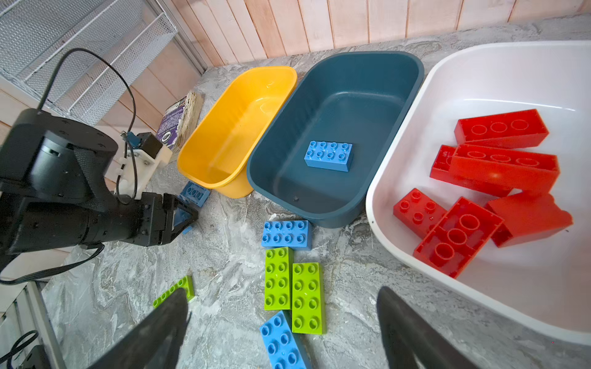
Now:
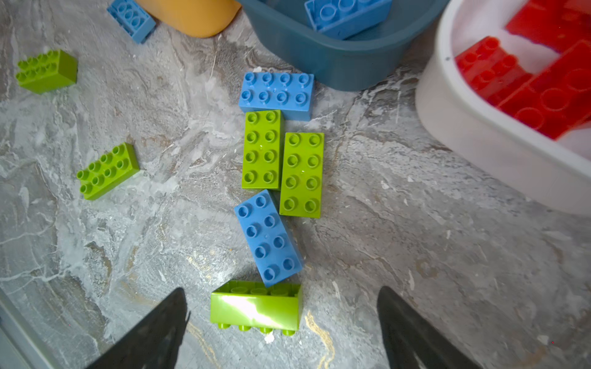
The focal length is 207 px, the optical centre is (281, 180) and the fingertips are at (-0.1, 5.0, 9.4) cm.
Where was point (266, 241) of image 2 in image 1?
[283, 357]
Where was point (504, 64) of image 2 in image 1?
[427, 207]
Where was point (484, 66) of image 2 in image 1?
[415, 210]
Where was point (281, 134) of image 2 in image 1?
[289, 265]
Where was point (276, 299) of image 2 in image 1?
out of view
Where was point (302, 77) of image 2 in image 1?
[300, 224]
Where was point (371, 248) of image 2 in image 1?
[371, 363]
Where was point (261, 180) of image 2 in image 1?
[277, 303]
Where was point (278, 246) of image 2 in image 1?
[292, 362]
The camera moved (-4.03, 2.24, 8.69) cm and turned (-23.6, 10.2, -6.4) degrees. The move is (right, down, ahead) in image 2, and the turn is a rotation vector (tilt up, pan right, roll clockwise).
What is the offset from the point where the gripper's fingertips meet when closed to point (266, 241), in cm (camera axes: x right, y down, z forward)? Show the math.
Match in image 1: (283, 357)
Lens distortion: small
Corrected for the turn = (283, 357) rotated by (23.6, -10.2, 6.4) degrees = (237, 242)
Disparity in x = 237 − 266 = -29 px
Pixels from centre = 237 − 281 = -44 px
Depth = (focal length × move right − pixels from centre × move ahead) / disparity = (207 × (-4.03) − (-44) × 8.69) / (-29) = (-834.21 − (-382.36)) / (-29) = -451.85 / (-29) = 15.6 cm
Right of the camera ≈ -1.1 cm
Down from the camera ≈ 4.3 cm
Offset = (right, down, depth) − fingertips = (-1.1, 4.3, 15.6) − (-0.1, 5.0, 9.4) = (-1.0, -0.7, 6.2) cm
Between the fingers? no
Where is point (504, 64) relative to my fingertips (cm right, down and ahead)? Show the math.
Match in image 1: (427, 207)
Lens distortion: small
Corrected for the turn = (427, 207) rotated by (23.6, -10.2, 6.4) degrees = (380, 135)
Disparity in x = 380 − 504 = -124 px
Pixels from centre = 380 − 281 = 99 px
Depth = (focal length × move right − pixels from centre × move ahead) / disparity = (207 × (-4.03) − 99 × 8.69) / (-124) = (-834.21 − 860.31) / (-124) = -1694.52 / (-124) = 13.7 cm
Right of the camera ≈ 14.8 cm
Down from the camera ≈ -7.3 cm
Offset = (right, down, depth) − fingertips = (14.8, -7.3, 13.7) − (-0.1, 5.0, 9.4) = (14.9, -12.3, 4.3) cm
Between the fingers? no
